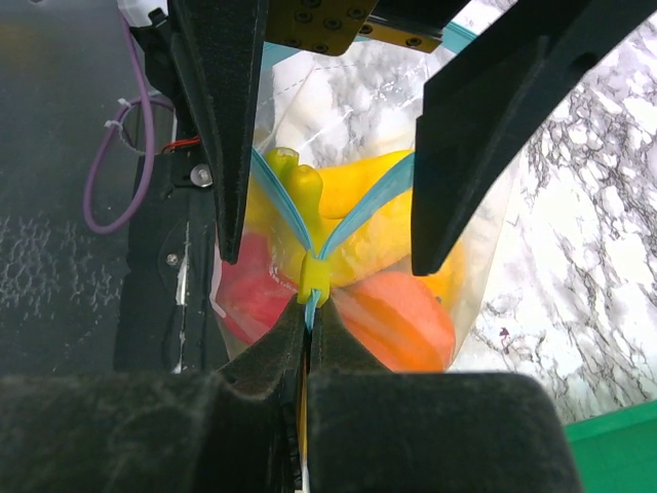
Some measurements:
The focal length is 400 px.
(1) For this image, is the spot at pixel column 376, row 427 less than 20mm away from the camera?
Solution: no
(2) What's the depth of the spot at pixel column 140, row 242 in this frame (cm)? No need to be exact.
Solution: approximately 41cm
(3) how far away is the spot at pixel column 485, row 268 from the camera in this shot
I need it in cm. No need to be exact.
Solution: approximately 40cm
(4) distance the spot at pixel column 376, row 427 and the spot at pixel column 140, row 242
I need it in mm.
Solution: approximately 435mm
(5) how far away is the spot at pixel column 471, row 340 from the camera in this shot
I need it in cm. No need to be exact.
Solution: approximately 37cm
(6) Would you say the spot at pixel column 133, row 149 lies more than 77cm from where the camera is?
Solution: no
